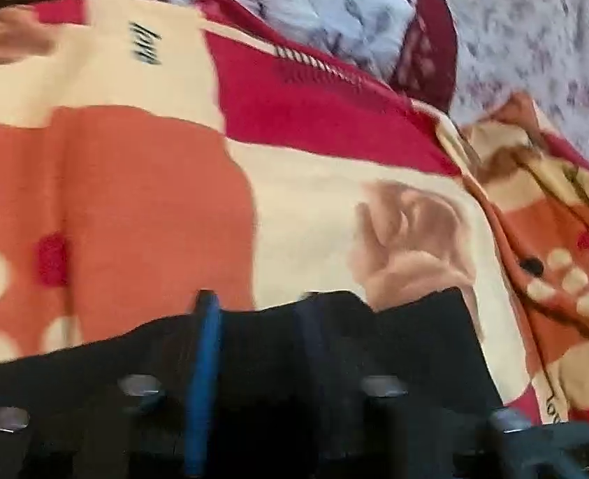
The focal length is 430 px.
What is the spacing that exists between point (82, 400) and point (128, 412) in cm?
7.8

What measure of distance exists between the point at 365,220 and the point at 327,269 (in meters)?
0.052

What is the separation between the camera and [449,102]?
1.928 feet

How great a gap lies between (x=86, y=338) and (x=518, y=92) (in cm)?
64.5

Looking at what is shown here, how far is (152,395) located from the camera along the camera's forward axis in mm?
76

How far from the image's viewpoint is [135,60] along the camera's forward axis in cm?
24.5

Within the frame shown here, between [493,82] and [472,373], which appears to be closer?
[472,373]

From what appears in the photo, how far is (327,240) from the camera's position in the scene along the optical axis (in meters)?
0.273

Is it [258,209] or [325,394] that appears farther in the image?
[258,209]

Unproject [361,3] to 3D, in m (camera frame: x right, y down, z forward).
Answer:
(0.083, -0.269, 0.440)

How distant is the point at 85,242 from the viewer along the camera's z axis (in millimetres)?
181

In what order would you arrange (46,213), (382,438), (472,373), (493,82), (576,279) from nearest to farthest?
(382,438) < (46,213) < (472,373) < (576,279) < (493,82)

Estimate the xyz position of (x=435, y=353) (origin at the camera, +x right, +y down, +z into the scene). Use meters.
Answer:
(0.085, 0.069, 0.243)

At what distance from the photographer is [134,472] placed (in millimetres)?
59

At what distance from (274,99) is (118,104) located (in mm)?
143

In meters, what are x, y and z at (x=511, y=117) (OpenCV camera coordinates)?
(0.329, -0.175, 0.567)

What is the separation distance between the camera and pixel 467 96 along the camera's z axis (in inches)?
24.50

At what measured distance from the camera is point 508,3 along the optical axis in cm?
63.7

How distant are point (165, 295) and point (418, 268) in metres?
0.208

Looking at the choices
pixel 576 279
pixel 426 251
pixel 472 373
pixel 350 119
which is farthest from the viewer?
pixel 576 279

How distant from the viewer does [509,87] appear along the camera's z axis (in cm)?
59.7

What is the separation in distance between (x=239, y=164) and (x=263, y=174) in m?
0.017

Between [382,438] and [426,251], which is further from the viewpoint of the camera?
[426,251]
